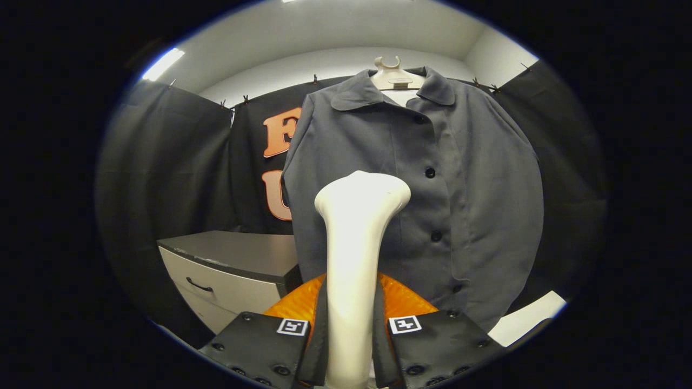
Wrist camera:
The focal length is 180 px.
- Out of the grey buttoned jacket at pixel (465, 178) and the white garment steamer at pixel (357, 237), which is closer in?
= white garment steamer
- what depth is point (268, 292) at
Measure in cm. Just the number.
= 23.6
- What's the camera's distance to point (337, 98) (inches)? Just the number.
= 10.6
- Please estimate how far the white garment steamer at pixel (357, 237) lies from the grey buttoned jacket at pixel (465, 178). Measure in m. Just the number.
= 0.195
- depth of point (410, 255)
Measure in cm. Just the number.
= 21.8
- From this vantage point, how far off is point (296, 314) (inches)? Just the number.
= 2.9
